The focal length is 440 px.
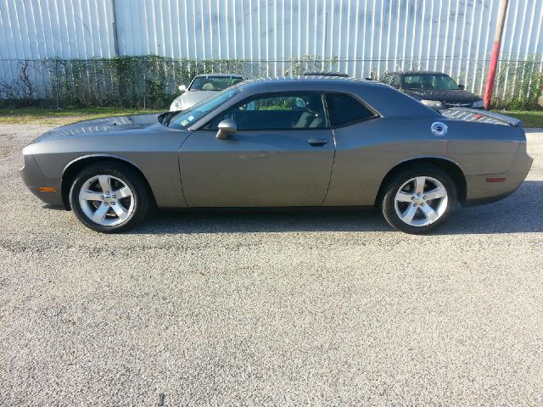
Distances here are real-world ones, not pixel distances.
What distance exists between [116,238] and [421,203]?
116 inches

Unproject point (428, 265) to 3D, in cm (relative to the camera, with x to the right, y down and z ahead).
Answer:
(132, 52, 368)

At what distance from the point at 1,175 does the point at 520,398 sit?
6.86 meters

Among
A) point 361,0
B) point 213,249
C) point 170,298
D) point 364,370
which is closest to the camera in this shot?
point 364,370

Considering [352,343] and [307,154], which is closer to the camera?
[352,343]

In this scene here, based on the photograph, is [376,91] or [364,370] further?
[376,91]

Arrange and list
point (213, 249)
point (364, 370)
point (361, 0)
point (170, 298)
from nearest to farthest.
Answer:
1. point (364, 370)
2. point (170, 298)
3. point (213, 249)
4. point (361, 0)

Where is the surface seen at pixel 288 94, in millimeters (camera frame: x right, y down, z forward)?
(159, -1047, 4199)

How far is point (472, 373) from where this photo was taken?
242cm

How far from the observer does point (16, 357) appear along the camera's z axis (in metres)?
2.53

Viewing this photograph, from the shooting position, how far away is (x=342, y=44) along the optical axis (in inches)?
640

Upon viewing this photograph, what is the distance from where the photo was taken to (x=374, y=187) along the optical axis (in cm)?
420

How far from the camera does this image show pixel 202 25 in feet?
53.1

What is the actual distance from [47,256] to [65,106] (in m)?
14.2

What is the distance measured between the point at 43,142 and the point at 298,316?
2.96m

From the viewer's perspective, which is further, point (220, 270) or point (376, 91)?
point (376, 91)

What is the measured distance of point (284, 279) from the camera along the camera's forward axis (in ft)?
11.2

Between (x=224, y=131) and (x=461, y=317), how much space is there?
2.42 metres

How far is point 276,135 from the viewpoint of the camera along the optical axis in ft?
13.3

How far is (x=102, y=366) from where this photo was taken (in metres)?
2.46

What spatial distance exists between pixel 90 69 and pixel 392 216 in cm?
1509

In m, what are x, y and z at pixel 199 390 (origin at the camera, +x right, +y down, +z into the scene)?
(-0.37, 0.98, 2.29)

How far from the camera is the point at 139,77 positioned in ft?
53.1
